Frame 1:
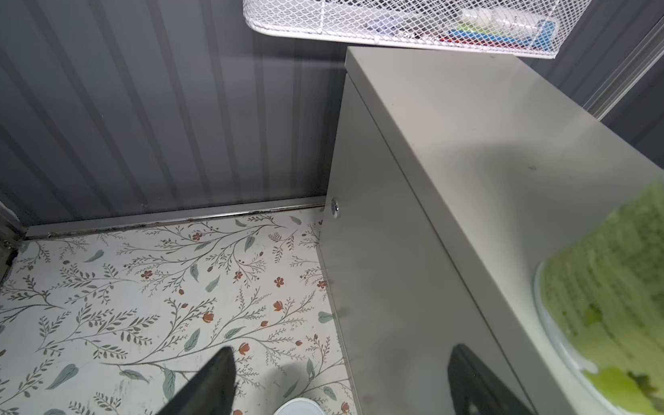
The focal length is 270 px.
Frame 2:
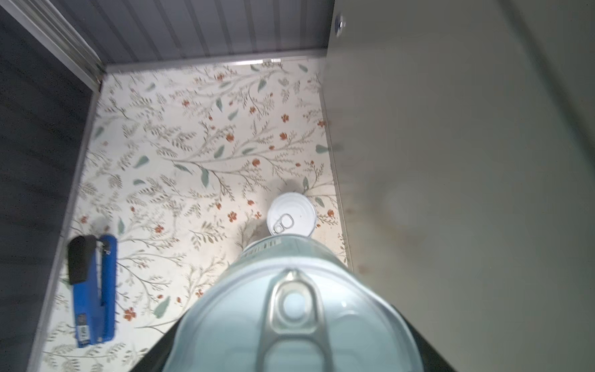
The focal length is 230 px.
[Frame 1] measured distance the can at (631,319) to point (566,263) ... 3 centimetres
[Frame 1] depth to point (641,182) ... 19 centimetres
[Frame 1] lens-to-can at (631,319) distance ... 8 centimetres
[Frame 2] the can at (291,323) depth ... 6 centimetres
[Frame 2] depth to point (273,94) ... 48 centimetres
